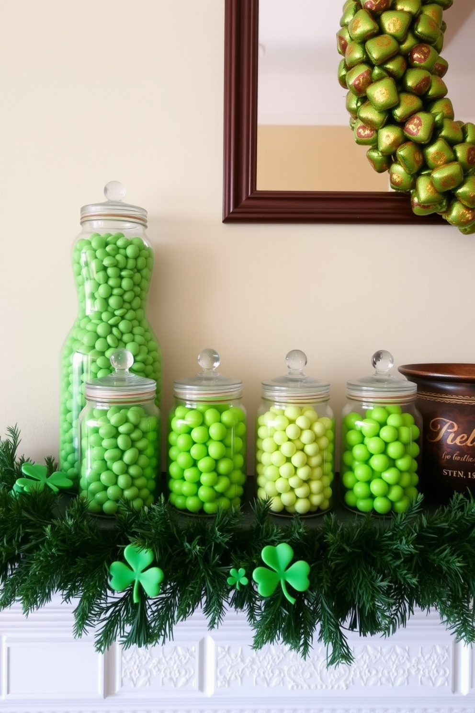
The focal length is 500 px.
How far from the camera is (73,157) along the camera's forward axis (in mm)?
851

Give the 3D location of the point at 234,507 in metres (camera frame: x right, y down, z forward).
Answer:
(0.00, 0.19, 0.62)

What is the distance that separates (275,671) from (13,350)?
2.16 ft

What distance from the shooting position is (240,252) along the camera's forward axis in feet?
2.82

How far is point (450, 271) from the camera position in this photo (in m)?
0.88

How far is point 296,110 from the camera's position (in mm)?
854

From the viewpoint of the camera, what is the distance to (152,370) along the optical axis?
771mm

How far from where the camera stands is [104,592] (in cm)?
59

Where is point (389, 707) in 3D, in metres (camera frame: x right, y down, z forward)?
(0.23, 0.52, 0.75)

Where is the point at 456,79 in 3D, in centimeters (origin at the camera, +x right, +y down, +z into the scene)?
(37, -47, 85)

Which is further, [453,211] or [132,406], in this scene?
[453,211]

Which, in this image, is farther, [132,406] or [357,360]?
[357,360]

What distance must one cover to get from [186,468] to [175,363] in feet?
0.79

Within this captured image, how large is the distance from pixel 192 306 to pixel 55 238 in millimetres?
260

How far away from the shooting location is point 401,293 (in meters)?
0.87

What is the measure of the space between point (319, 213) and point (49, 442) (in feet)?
1.98

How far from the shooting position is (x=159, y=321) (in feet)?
2.83

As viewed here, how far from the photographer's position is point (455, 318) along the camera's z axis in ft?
2.88

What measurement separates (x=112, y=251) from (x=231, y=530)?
1.40 feet

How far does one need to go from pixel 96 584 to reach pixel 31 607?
0.08 metres

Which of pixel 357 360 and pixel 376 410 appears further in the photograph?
pixel 357 360
